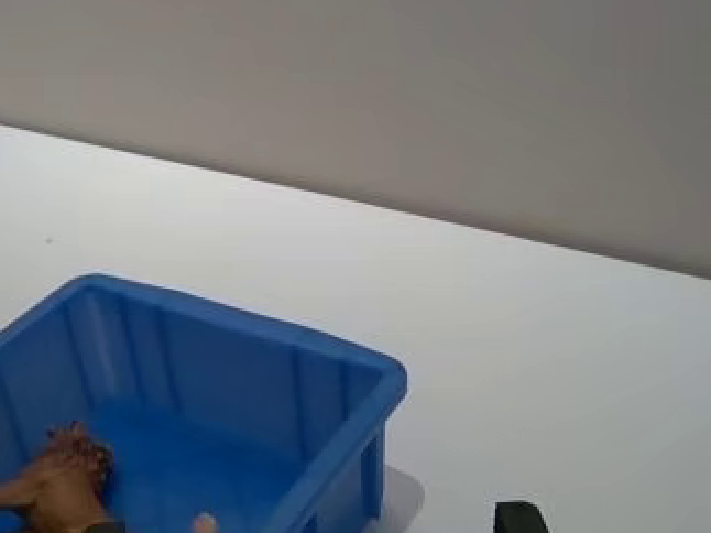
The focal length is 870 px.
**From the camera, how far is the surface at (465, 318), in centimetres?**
49.3 centimetres, roughly.

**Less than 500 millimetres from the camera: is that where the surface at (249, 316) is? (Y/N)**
Y

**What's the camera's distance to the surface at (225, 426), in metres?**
0.410 metres from the camera.

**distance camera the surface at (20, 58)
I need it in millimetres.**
About 711 millimetres from the camera.

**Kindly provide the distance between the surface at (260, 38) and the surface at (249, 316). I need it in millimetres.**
That's roughly 277 millimetres.

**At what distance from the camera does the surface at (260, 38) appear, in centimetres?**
Estimated at 59.3 centimetres.

